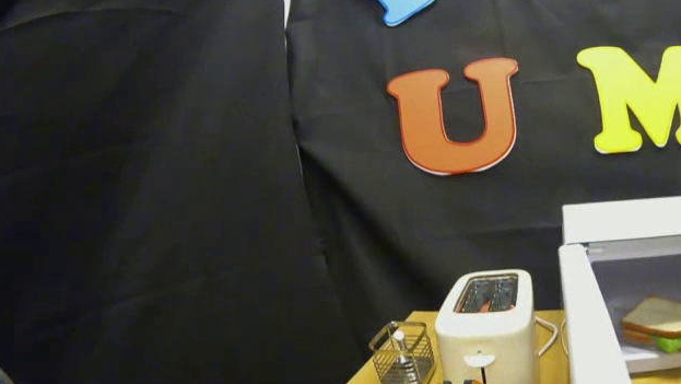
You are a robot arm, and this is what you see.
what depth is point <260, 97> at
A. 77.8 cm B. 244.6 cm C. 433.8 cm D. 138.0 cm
A. 77.8 cm
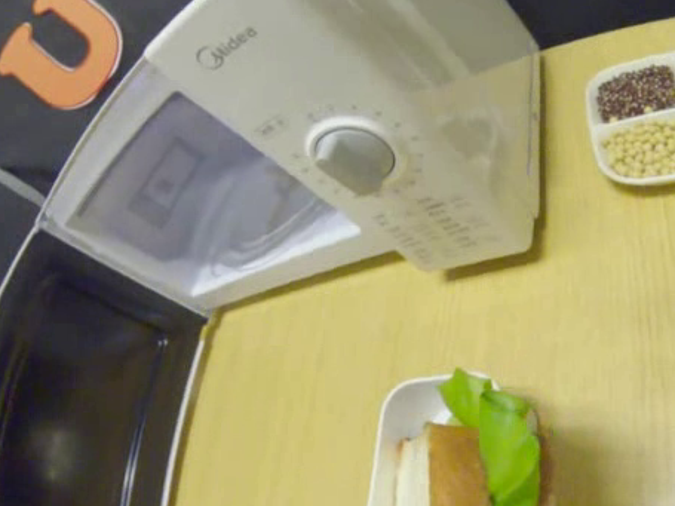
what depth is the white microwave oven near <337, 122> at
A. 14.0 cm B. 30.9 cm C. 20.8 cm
C. 20.8 cm
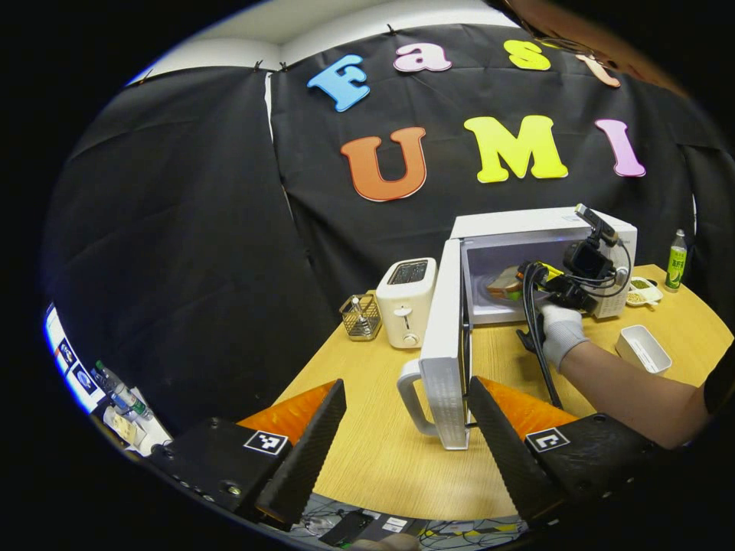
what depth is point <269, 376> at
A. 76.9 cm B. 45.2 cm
A. 76.9 cm
